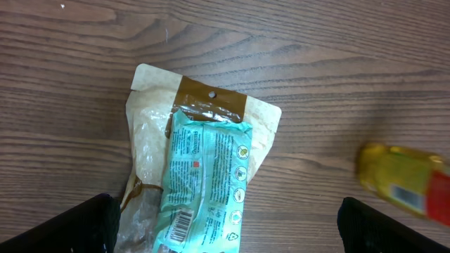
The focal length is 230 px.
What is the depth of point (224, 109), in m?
0.227
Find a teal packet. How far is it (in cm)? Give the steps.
Position in the image: (204, 182)
Edges: (162, 181), (244, 190)
Size in pixels = sqrt((244 - 162)^2 + (190 - 181)^2) = 82 px
Real size ≈ 7.3 cm
Depth = focal length * real size / size in pixels = 230 * 7.3 / 82 = 20.5 cm
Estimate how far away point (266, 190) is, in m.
0.262
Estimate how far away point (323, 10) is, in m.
0.243
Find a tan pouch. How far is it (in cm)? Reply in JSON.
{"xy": [211, 105], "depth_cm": 22.3}
